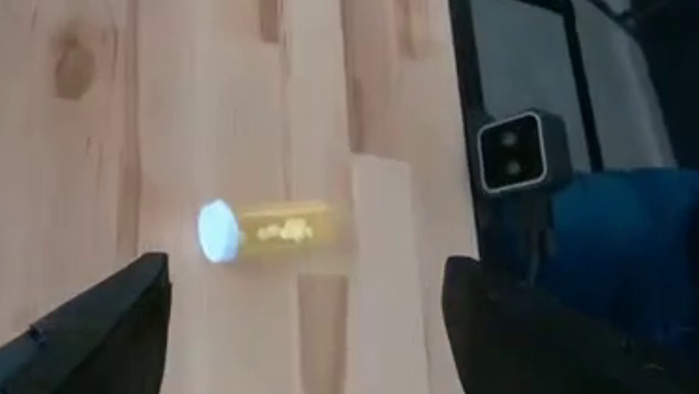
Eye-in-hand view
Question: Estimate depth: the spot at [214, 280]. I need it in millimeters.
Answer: 285 mm

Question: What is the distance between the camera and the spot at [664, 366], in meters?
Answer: 0.074 m

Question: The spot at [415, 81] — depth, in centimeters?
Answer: 39.5 cm

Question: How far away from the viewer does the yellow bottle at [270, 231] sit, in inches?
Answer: 11.9 in

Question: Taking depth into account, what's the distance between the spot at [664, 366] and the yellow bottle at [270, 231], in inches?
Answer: 9.4 in

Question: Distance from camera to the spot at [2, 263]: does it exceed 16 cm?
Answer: Yep

